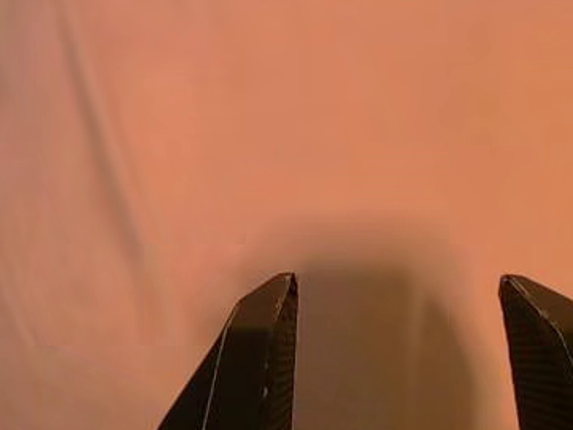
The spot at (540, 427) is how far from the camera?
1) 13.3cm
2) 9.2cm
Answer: 2)
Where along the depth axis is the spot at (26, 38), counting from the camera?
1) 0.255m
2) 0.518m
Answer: 1)
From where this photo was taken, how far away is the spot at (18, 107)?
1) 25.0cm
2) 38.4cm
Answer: 1)
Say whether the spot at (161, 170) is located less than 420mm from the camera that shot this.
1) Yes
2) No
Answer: 1)
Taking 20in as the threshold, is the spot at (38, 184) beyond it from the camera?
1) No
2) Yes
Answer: 1)
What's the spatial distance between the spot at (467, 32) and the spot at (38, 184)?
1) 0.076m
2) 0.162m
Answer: 2)
